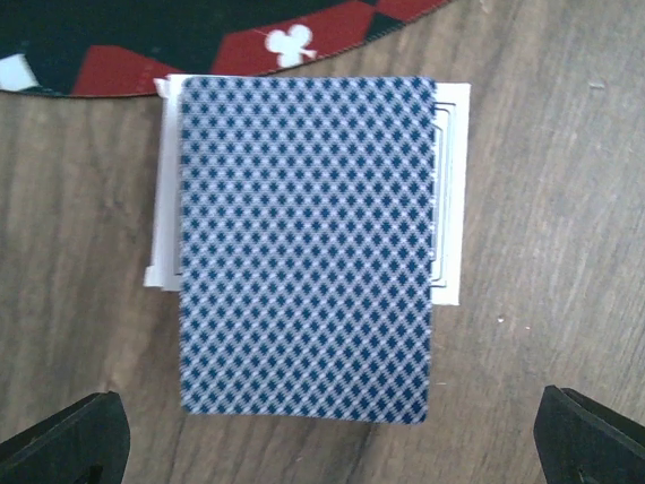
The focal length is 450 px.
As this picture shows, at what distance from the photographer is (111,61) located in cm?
15.0

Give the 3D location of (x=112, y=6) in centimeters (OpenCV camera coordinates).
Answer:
(-7.0, -7.8, 15.0)

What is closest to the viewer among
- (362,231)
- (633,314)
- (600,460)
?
(600,460)

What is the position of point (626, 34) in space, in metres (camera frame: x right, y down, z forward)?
(0.100, -0.068, 0.145)

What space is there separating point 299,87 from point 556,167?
92 mm

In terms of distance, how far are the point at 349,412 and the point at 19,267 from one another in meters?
0.125

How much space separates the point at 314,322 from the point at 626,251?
0.361 ft

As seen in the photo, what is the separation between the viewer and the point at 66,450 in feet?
0.239

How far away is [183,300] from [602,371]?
0.447 feet

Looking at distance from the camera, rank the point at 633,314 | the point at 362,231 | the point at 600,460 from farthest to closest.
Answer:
1. the point at 633,314
2. the point at 362,231
3. the point at 600,460

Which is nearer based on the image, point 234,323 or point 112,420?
point 112,420

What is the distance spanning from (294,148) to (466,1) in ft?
0.284

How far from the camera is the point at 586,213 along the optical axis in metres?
0.145

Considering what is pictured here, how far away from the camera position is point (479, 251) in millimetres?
147

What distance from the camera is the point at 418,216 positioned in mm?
106

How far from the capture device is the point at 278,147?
0.360 feet

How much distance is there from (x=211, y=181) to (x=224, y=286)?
2.6cm

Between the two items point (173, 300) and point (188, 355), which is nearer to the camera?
point (188, 355)

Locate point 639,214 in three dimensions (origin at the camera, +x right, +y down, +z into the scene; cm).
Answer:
(10.5, -0.9, 14.4)

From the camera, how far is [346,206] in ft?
0.356

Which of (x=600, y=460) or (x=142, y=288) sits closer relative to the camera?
(x=600, y=460)

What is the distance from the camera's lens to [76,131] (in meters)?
0.153

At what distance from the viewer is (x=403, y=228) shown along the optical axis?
0.107m
